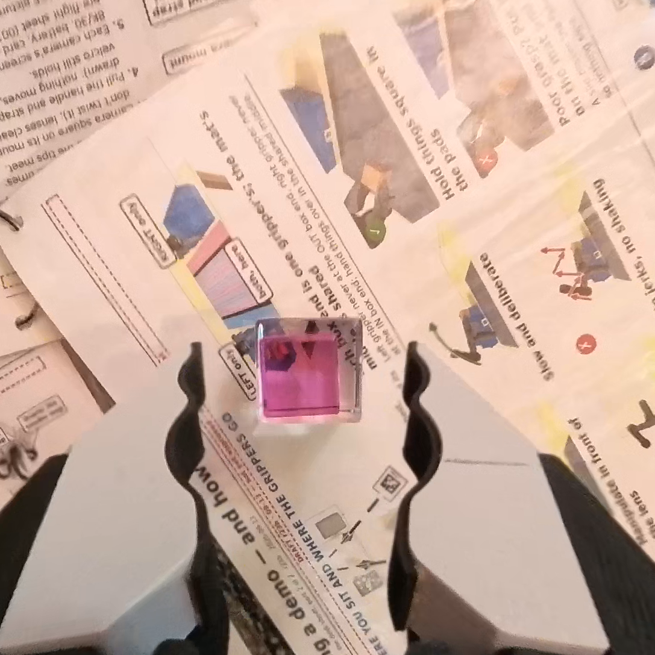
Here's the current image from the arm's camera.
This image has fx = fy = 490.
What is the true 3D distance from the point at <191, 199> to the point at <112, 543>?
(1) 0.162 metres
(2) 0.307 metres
1
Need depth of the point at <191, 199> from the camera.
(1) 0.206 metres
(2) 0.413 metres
1
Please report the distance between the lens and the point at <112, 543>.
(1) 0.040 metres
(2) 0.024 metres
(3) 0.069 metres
3
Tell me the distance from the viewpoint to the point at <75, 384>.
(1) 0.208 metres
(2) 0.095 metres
1
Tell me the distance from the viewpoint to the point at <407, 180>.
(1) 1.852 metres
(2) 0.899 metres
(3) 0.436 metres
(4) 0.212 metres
4
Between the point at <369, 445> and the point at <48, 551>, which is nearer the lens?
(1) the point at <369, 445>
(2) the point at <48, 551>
2
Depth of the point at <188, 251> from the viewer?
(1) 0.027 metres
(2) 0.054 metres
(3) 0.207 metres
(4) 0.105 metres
3
